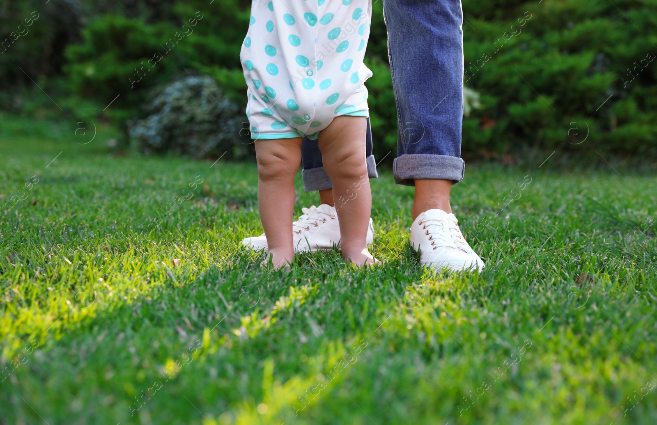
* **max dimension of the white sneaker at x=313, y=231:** 9.8 inches
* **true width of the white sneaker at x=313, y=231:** 3.3 inches
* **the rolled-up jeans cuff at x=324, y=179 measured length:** 5.7 inches
